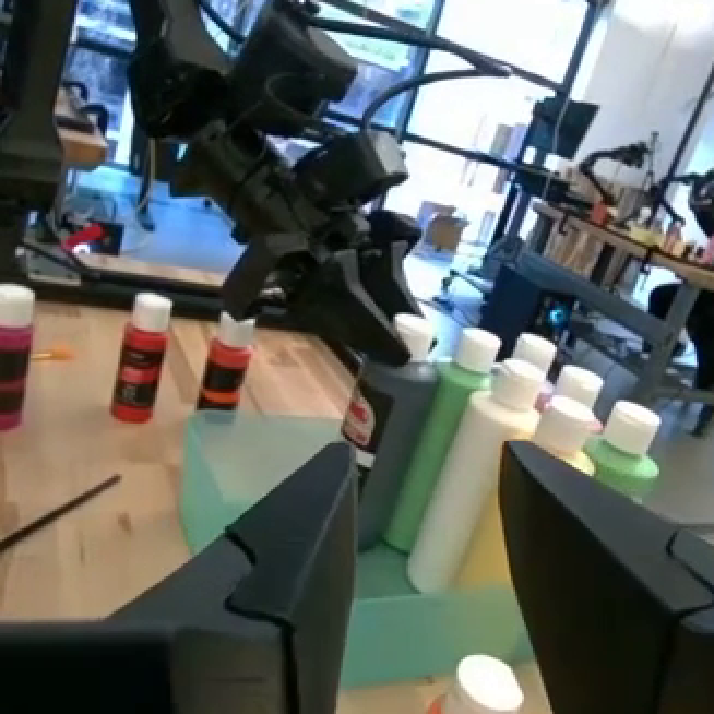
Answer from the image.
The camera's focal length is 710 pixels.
Suppose the planner flips the frame vertically. Which side, left or right, holds the white cap at pixel (483,699)? Right
Trimming the image from the bottom edge upward, which of the small paint bottle at pixel (9,326) or the white cap at pixel (483,699) stays visible longer? The small paint bottle
Turning the photo 90 degrees so its left edge becomes the bottom, would the small paint bottle at pixel (9,326) be below or above the gripper? Below
After exchanging the two side halves of this picture, would the right half contain the small paint bottle at pixel (9,326)? Yes
If a torch held at the camera lights two identical objects, which ends up lit more strongly, the white cap at pixel (483,699) or the small paint bottle at pixel (9,326)? The white cap
Is `depth(the small paint bottle at pixel (9,326)) - depth(the white cap at pixel (483,699))` negative or positive? Positive
